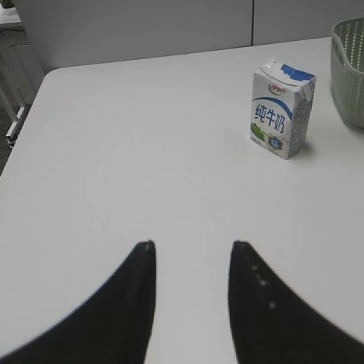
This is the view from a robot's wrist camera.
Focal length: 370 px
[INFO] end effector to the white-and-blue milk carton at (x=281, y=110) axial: 32.2 cm
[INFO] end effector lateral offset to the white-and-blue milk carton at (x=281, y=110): right 10.6 cm
